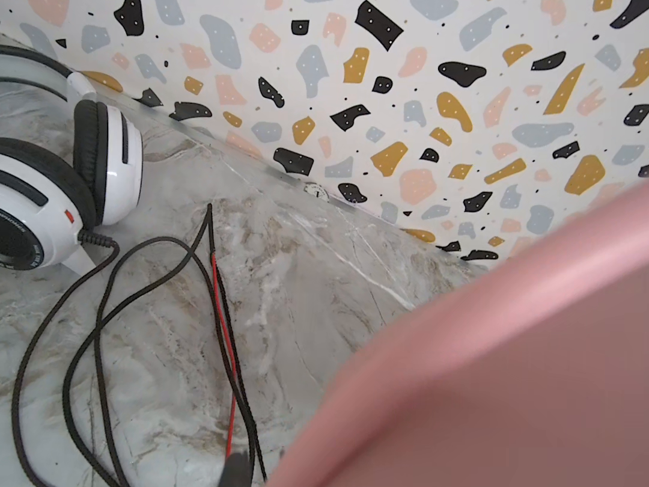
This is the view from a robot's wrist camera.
Any idea how far the surface at x=12, y=1 is from the white headphones located at x=14, y=195?
Options: 0.292 m | 0.172 m
0.292 m
The surface at x=59, y=347 or the white headphones located at x=14, y=195, farther from camera?
Options: the white headphones located at x=14, y=195 | the surface at x=59, y=347
the surface at x=59, y=347
Which is farther away in this picture, the surface at x=12, y=1 or the surface at x=608, y=94?
Options: the surface at x=608, y=94 | the surface at x=12, y=1
the surface at x=608, y=94
Checking: how far is the surface at x=210, y=289 from my camera right now?
Options: 0.218 m | 0.393 m | 0.709 m | 1.280 m
0.393 m
Is the surface at x=326, y=23 farther from the camera than the surface at x=126, y=359?
Options: No | Yes
Yes
Depth estimate for the surface at x=107, y=195, please.
Options: 0.435 m | 0.621 m | 0.887 m | 0.305 m
0.305 m
